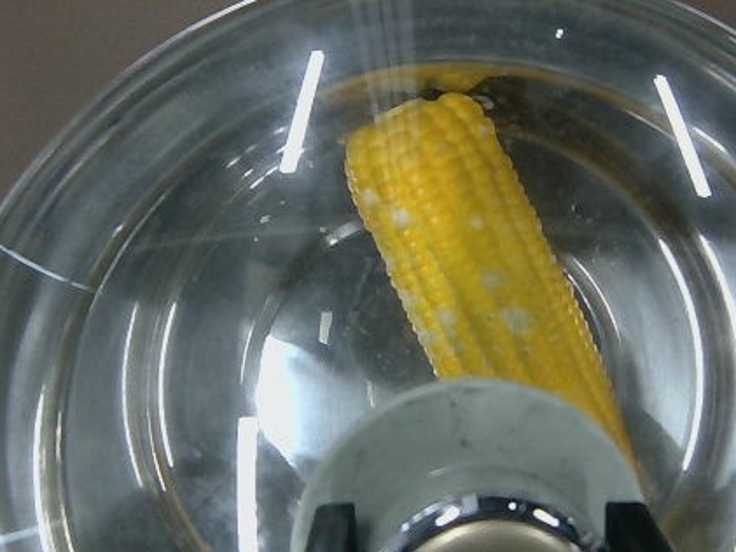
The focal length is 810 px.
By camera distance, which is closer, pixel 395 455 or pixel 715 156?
pixel 395 455

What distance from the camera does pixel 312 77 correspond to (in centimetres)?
20.9

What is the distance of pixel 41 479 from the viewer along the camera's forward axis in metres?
0.211

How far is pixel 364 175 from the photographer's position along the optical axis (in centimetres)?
23.0

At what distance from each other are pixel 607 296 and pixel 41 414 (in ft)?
0.584

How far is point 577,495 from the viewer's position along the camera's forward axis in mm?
151

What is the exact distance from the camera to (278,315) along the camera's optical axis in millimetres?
292

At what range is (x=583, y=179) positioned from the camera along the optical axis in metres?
0.256

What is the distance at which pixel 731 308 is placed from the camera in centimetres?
24.6

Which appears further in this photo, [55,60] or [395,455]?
[55,60]

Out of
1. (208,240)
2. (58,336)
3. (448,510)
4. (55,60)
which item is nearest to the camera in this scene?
(448,510)

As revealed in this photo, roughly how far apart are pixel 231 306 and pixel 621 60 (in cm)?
15.0

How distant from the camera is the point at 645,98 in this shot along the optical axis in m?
0.204

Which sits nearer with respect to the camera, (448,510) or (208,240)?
(448,510)

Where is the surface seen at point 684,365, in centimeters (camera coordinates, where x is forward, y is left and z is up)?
(26.7, -10.7, -3.1)

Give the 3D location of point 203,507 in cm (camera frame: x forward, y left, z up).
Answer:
(27.4, 5.4, -7.6)

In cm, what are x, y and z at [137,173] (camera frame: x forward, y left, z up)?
(20.2, 5.6, 2.5)

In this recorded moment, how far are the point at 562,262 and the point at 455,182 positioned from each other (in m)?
0.071

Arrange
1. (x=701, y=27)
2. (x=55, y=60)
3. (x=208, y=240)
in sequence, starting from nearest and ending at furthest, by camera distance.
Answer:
(x=701, y=27)
(x=208, y=240)
(x=55, y=60)

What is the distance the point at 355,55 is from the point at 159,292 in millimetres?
94

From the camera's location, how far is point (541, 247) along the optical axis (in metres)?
0.233

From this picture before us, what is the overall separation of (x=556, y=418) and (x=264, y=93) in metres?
0.109
